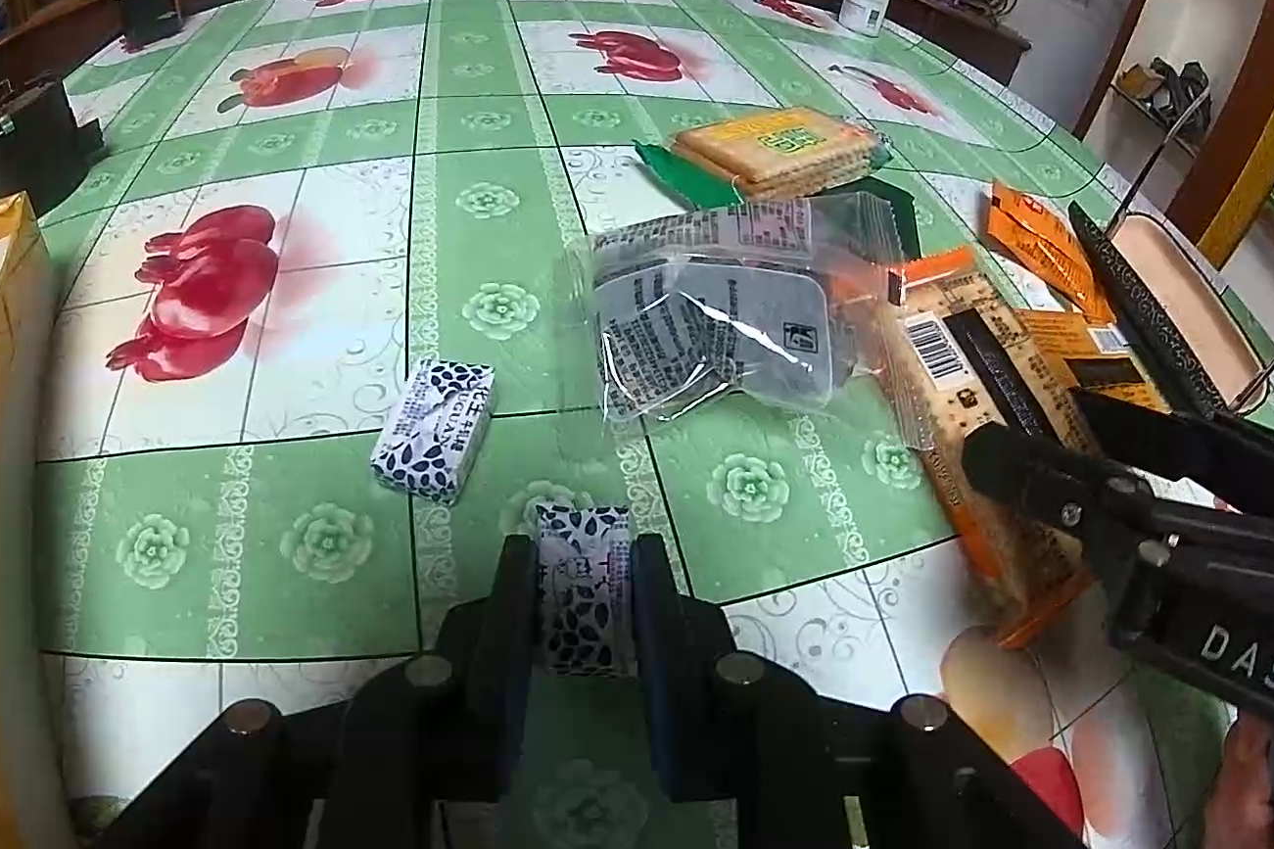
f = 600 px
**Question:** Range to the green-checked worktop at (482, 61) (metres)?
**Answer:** about 0.300 m

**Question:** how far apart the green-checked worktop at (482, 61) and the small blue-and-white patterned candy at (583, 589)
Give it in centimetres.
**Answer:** about 30.0 cm

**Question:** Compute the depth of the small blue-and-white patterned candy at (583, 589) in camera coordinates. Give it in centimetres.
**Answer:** about 11.2 cm

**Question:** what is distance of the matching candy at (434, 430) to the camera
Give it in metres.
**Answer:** about 0.132 m

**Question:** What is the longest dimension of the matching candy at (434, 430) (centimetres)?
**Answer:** about 3.3 cm

